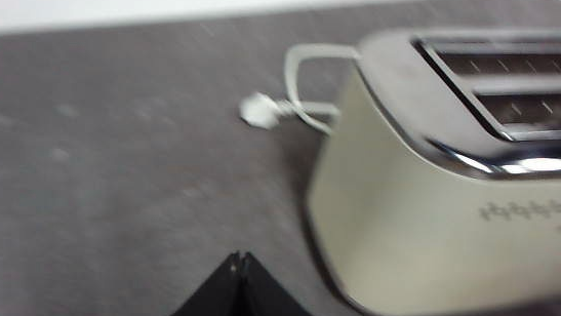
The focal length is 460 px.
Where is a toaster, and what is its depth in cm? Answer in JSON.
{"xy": [434, 199], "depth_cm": 26.7}
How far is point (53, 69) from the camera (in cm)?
57.7
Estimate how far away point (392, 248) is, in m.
0.31
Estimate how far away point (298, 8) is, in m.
0.78
